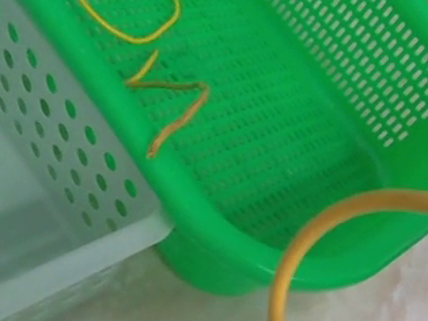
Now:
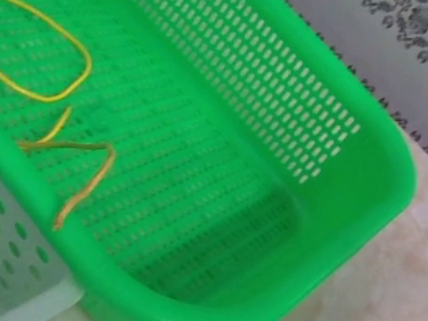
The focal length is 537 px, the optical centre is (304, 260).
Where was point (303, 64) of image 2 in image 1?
[399, 18]
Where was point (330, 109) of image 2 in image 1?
[425, 68]
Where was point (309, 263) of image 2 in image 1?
[404, 221]
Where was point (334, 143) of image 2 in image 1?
[426, 105]
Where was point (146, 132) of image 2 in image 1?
[230, 82]
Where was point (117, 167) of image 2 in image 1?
[201, 115]
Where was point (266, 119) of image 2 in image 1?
[354, 76]
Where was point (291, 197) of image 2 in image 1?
[374, 161]
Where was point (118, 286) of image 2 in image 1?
[210, 223]
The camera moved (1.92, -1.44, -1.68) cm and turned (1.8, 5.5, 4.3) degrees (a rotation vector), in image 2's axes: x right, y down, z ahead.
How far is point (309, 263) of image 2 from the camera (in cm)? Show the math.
In image 1: (404, 221)
Lens distortion: small
Without the rotation = (404, 221) rotated by (-1.8, -5.5, -4.3) degrees = (349, 233)
Disparity in x = 349 - 309 = 40 px
Pixels from centre = 349 - 304 = 45 px
Depth = (focal length * move right - pixels from centre * move ahead) / disparity = (537 * 1.92 - 45 * (-1.68)) / 40 = (1031.04 - (-75.6)) / 40 = 1106.64 / 40 = 27.7 cm
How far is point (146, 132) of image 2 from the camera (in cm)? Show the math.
In image 1: (230, 82)
Lens distortion: small
Without the rotation = (230, 82) rotated by (-1.8, -5.5, -4.3) degrees = (165, 105)
Disparity in y = 105 - 132 = -27 px
Pixels from centre = 105 - 260 = -155 px
Depth = (focal length * move down - pixels from centre * move ahead) / disparity = (537 * (-1.44) - (-155) * (-1.68)) / (-27) = (-773.28 - 260.4) / (-27) = -1033.68 / (-27) = 38.3 cm
